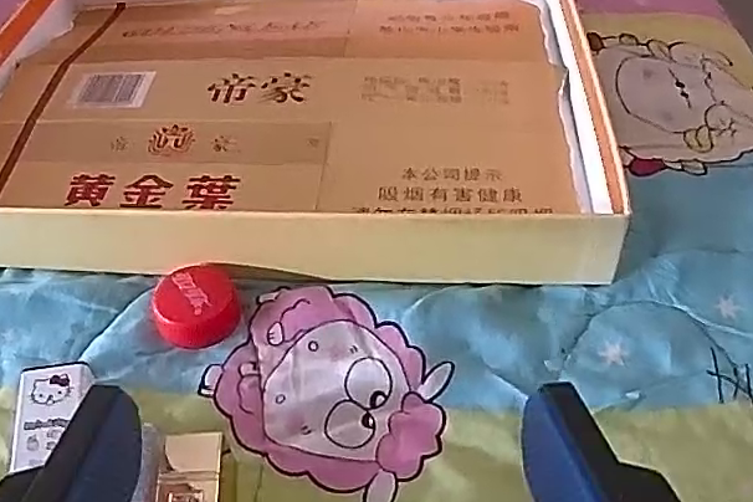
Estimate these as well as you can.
Prompt: Suppose two grippers wait at opposite side edges of the image. Which one, right or left, has the longer reach to the shallow cardboard tray located at (245, 245)?
Response: right

Prompt: If this photo were printed and then turned round through a full circle, which side would the red cap located at (195, 305) be on, left or right?
Response: left

